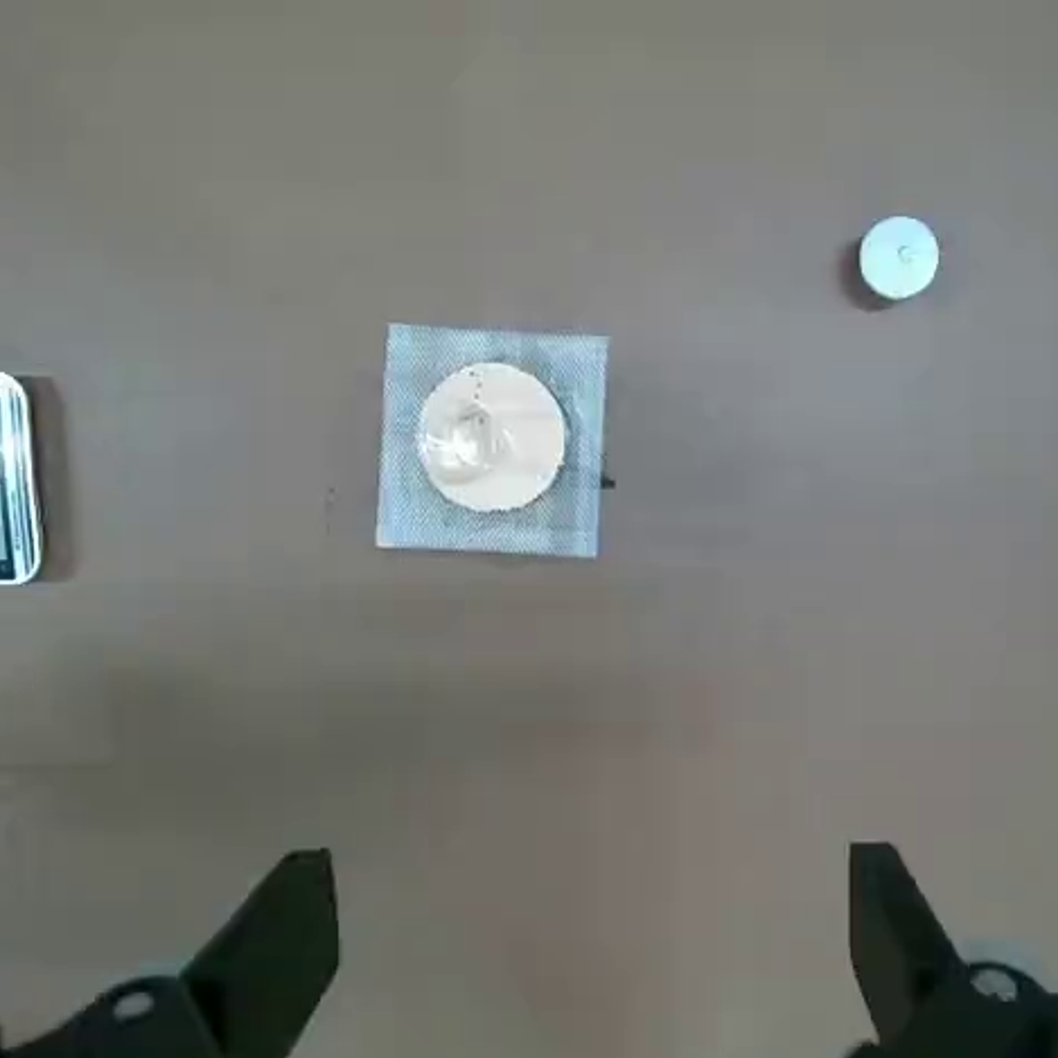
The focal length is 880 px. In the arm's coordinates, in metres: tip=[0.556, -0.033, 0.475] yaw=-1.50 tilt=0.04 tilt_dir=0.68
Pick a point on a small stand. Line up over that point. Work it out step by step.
Small stand: at (495, 436)
Going straight down, the gripper lands at: (655, 568)
Error right in the image ≈ -0.087 m
Error up in the image ≈ 0.089 m
Image right, in the arm's axes = (cos(yaw), sin(yaw)) = (cos(-1.50), sin(-1.50)) = (0.071, -0.997)
Image up, in the arm's axes = (-sin(yaw), cos(yaw)) = (0.997, 0.071)
Move = error right * image right + error up * image up = -0.087 * (0.071, -0.997) + 0.089 * (0.997, 0.071) = (0.083, 0.093) m
Goal = tip + move = (0.556, -0.033) + (0.083, 0.093) = (0.639, 0.060) m
Length of the move = sqrt(0.083^2 + 0.093^2) = 0.125 m
Lined up before the move (within 0.02 m)? 0.125 >= 0.02, so no
